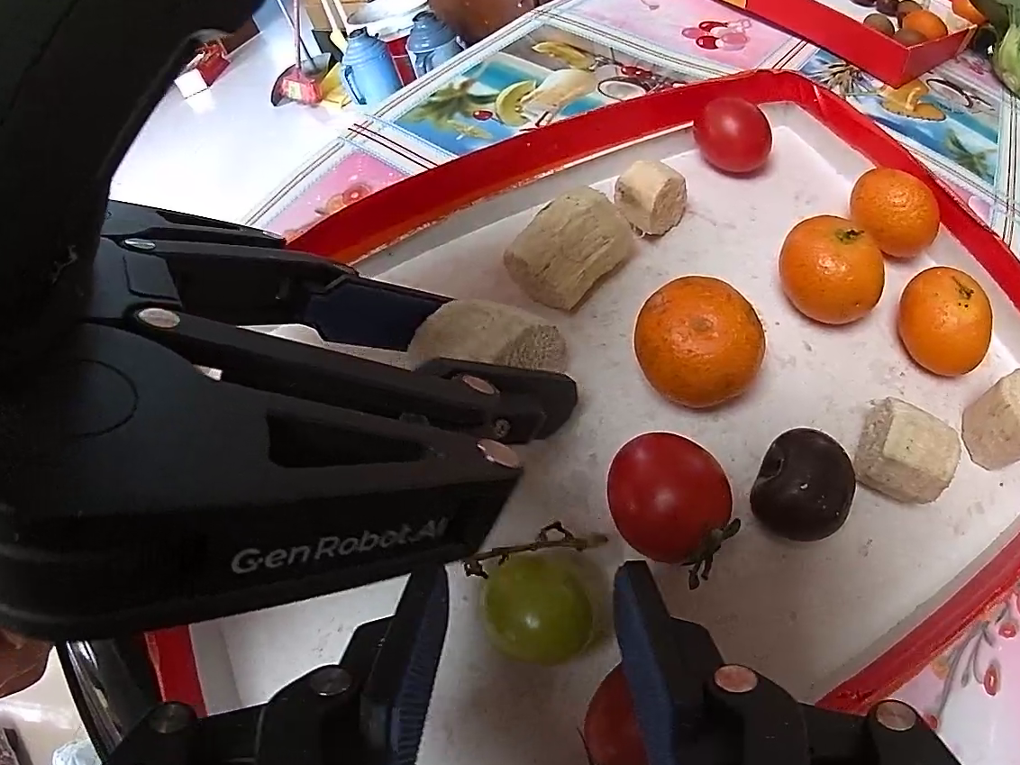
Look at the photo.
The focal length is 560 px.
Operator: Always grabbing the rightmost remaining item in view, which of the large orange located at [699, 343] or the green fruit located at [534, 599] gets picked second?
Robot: the green fruit
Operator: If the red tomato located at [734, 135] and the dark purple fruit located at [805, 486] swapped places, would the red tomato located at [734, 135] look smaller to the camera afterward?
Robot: no
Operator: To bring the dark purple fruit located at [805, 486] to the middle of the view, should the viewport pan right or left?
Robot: right
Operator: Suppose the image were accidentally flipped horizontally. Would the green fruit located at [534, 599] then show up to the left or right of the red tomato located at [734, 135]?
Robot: right
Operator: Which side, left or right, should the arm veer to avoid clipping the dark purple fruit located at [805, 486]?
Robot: left
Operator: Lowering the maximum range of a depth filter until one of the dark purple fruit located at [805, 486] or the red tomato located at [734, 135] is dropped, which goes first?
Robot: the red tomato
